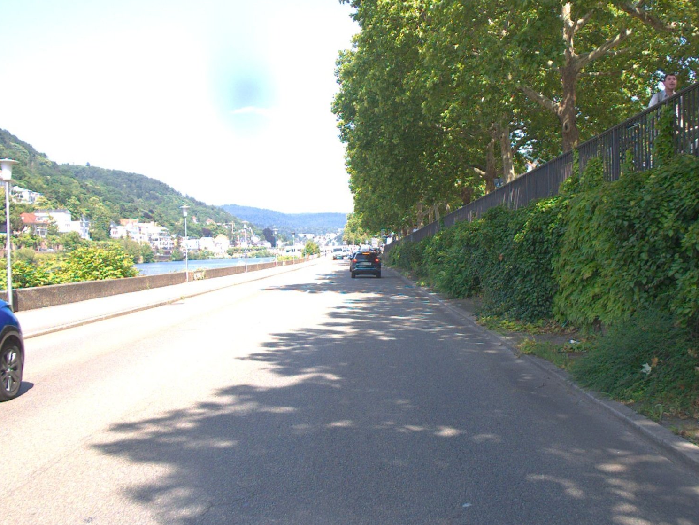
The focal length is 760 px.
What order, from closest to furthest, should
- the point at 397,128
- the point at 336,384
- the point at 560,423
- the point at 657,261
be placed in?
the point at 560,423 → the point at 657,261 → the point at 336,384 → the point at 397,128

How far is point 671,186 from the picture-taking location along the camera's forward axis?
7.29 metres

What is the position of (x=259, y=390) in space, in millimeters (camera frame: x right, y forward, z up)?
(-914, 7803, -1246)

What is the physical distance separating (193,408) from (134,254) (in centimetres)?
2881

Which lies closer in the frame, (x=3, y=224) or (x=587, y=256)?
(x=587, y=256)

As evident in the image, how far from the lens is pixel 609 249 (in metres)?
10.2

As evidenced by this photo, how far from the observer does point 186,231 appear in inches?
1643

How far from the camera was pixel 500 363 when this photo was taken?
9.46m

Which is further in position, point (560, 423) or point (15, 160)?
point (15, 160)

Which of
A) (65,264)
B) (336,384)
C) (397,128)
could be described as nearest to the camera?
(336,384)

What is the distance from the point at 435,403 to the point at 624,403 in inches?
67.3

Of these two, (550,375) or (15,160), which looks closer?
(550,375)

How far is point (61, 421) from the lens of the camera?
6664 mm

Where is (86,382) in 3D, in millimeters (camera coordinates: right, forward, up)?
(-2923, 8582, -1273)

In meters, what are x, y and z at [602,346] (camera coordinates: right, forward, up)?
(2.67, 7.87, -0.84)

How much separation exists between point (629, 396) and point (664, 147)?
3701 millimetres

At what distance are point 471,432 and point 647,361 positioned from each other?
2.13 metres

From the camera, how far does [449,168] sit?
4312 cm

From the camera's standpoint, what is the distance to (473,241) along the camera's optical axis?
20404 millimetres

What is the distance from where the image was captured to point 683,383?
6646mm

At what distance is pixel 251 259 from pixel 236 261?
7.91m

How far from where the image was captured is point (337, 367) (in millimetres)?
9168

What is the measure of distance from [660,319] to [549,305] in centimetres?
621
